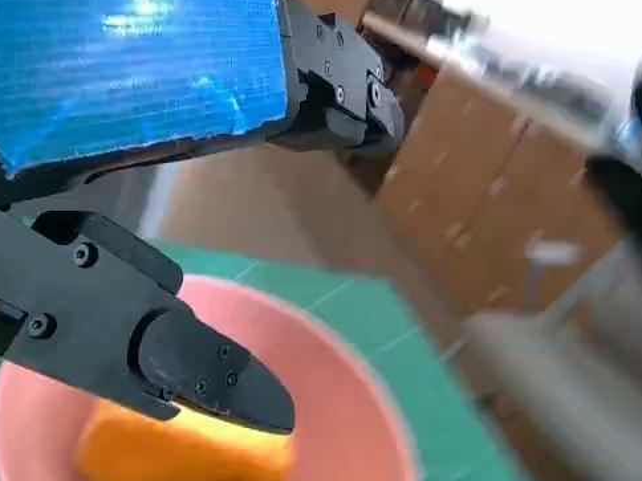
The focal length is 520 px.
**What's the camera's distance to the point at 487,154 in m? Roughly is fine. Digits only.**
2.0

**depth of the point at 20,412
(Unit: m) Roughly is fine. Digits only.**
0.2

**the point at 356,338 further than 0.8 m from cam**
no

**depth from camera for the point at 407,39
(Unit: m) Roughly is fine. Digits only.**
2.7

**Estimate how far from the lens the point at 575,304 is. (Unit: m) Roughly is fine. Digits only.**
1.4

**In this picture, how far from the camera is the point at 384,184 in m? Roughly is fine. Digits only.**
2.6

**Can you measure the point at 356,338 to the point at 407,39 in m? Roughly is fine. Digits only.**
2.5

